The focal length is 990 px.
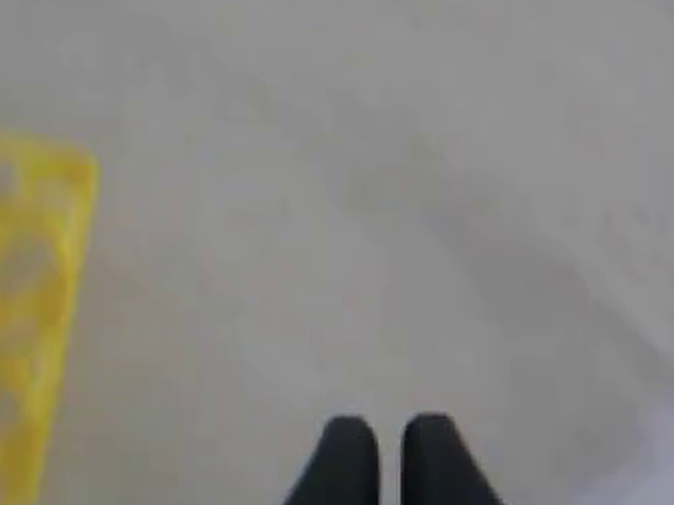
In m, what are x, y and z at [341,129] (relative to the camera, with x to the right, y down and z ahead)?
(0.002, -0.047, 0.381)

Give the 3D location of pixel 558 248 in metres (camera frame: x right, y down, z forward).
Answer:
(0.089, -0.002, 0.394)

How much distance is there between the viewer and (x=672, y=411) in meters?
0.384

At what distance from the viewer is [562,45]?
43.2cm

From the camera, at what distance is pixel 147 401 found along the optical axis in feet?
1.062

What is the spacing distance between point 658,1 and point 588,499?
404 millimetres

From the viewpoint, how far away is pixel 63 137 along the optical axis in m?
0.346

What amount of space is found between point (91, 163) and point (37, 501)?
108 mm

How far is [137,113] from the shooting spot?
14.12 inches

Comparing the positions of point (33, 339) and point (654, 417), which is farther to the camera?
point (654, 417)

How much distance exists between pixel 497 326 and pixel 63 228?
160mm

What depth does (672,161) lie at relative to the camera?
1.405ft

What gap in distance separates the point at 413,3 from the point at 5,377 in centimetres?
22.2

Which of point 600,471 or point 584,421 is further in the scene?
point 584,421

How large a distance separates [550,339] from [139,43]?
0.190m

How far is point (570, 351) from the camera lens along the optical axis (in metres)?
0.379

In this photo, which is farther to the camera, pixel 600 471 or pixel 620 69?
pixel 620 69

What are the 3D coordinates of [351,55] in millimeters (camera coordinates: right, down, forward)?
(6, -79, 395)

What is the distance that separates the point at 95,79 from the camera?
1.175ft

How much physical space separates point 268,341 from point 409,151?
9.7cm

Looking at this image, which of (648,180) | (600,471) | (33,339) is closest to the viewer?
(600,471)

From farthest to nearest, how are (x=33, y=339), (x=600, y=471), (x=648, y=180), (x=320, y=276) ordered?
(x=648, y=180) > (x=320, y=276) > (x=33, y=339) > (x=600, y=471)

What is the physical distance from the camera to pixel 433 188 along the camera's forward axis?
38.5 cm
